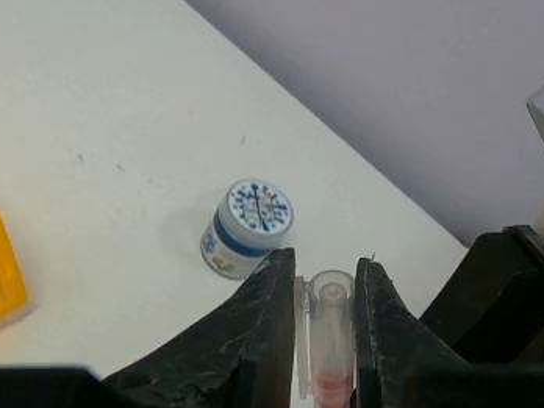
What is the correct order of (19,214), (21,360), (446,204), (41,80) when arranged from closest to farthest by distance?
(21,360) → (19,214) → (41,80) → (446,204)

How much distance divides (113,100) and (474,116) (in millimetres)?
399

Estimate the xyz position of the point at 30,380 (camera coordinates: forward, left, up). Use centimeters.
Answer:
(3.5, 1.3, -1.0)

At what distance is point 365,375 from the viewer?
7.8 cm

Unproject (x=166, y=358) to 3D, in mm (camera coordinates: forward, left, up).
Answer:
(88, 14, -21)

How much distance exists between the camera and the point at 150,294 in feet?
1.74

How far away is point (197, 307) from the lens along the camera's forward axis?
54.0 centimetres

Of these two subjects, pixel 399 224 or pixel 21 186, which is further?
pixel 399 224

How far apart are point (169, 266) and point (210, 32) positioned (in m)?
0.37

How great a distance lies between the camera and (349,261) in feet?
2.10

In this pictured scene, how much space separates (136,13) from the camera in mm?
768

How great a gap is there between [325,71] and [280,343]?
0.71 metres

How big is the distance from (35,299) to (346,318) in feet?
1.34

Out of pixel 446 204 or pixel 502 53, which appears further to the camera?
pixel 446 204

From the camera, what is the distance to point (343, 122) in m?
0.81

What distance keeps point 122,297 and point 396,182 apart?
0.41 metres

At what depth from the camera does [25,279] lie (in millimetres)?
500

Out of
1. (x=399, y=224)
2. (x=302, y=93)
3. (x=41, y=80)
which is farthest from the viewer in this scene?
(x=302, y=93)

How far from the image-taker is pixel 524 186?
2.276 feet

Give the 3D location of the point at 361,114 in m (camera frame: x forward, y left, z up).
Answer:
(0.783, -0.116, 0.115)

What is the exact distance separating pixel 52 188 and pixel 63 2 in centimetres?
27.3

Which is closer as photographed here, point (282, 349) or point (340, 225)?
point (282, 349)

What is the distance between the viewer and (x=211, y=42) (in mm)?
790
